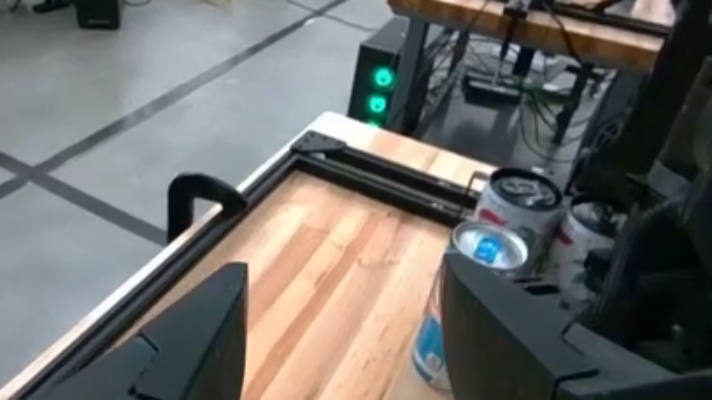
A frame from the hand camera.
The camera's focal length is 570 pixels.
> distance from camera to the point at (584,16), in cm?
167.2 cm
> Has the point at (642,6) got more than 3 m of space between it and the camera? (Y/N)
N
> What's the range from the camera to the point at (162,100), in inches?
106.8 in
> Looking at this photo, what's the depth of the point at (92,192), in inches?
80.0 in
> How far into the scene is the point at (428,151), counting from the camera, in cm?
87.5 cm
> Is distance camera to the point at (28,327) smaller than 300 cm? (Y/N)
Y
